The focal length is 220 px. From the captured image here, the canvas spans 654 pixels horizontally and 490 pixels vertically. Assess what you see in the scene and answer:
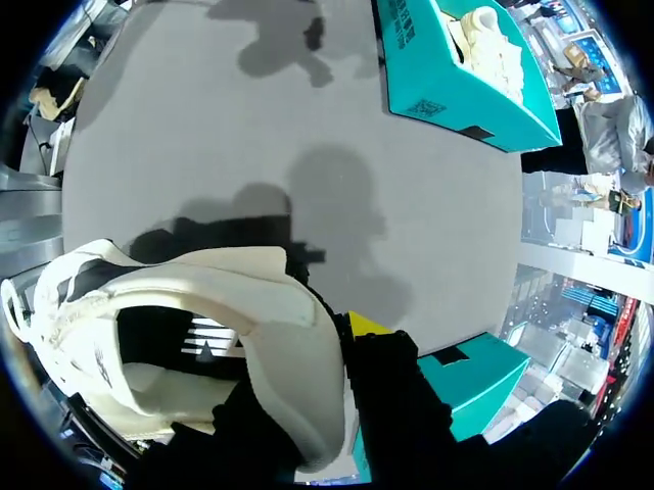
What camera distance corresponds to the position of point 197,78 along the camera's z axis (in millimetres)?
200

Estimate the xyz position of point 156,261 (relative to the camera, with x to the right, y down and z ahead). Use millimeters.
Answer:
(-239, 36, 224)

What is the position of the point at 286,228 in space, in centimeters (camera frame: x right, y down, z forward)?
(-5.4, -0.9, 25.5)

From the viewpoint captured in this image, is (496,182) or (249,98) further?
(496,182)

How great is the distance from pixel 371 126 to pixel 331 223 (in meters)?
0.140

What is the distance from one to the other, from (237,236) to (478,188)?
38.1 cm

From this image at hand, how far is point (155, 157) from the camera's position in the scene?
0.206 m

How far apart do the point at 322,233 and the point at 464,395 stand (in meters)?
0.319

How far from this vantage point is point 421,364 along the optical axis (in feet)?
0.991

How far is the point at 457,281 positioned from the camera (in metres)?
0.319

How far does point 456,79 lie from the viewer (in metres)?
0.144

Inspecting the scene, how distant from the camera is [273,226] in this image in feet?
0.827

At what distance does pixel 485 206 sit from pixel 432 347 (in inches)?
10.77

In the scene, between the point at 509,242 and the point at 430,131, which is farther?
the point at 509,242

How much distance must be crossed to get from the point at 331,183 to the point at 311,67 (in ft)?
0.559

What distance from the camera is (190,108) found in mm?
207

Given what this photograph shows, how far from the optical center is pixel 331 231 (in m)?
0.266

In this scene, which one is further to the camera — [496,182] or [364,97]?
[496,182]

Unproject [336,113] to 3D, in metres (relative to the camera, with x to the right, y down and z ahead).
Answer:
(0.006, -0.156, 0.248)

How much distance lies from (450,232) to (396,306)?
0.464ft

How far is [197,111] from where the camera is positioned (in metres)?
0.210

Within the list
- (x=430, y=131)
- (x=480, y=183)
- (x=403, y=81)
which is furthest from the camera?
(x=480, y=183)

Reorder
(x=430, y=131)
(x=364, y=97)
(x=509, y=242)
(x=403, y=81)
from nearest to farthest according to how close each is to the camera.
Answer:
(x=403, y=81) → (x=364, y=97) → (x=430, y=131) → (x=509, y=242)
